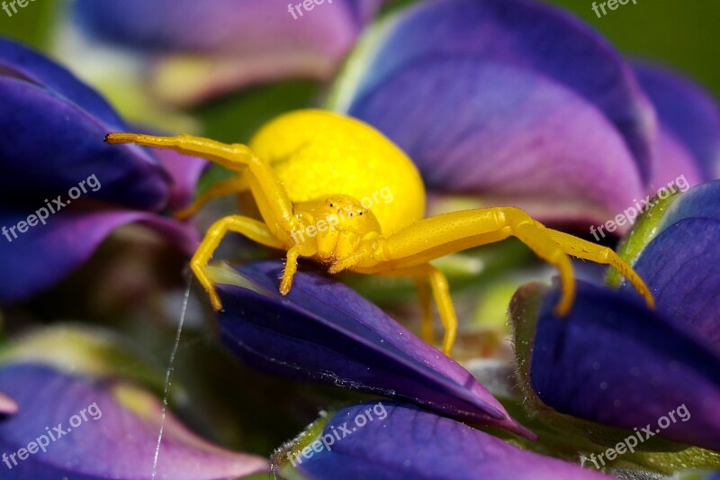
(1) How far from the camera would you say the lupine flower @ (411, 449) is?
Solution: Looking through the camera, the lupine flower @ (411, 449) is about 0.053 m away.
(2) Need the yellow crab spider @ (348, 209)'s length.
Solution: The maximum extent of the yellow crab spider @ (348, 209) is roughly 0.020 m.
